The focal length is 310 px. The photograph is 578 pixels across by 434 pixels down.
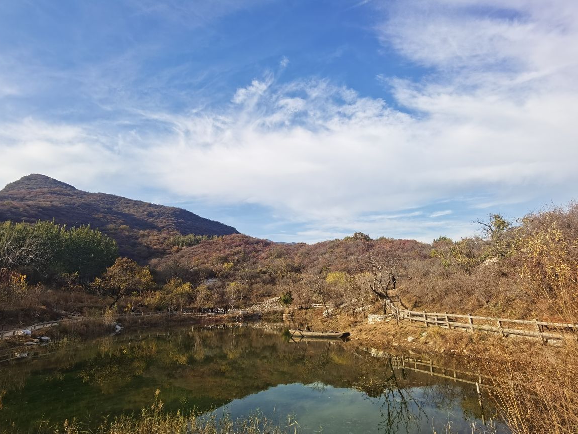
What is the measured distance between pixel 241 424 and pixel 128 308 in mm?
41407

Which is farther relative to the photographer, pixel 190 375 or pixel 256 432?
pixel 190 375

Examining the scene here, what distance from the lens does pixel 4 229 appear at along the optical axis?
48.3 m

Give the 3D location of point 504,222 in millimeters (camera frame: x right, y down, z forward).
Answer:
(20977, 570, 30530)

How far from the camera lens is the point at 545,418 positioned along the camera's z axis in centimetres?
666

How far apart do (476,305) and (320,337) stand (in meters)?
14.7

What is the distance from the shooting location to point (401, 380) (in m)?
17.1

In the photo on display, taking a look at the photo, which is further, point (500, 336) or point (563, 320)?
point (500, 336)

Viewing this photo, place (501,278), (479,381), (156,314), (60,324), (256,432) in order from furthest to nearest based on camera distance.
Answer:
(156,314), (60,324), (501,278), (479,381), (256,432)

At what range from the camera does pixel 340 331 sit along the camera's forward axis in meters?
33.6

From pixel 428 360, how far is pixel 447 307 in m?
7.99

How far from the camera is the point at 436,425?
11516mm

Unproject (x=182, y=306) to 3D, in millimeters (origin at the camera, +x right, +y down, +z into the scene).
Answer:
(-18279, 15438, 54061)

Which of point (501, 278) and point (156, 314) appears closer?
point (501, 278)

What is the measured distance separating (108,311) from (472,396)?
3960cm

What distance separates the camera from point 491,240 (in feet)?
99.3

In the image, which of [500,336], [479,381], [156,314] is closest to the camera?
[479,381]

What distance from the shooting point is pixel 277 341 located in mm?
31603

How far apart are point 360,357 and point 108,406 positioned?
633 inches

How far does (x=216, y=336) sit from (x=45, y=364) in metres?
16.5

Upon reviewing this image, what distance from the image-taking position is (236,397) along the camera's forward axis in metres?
16.2

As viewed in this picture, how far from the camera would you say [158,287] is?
57.4 m

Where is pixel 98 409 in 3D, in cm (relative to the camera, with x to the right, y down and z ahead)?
(-830, 841, 1368)
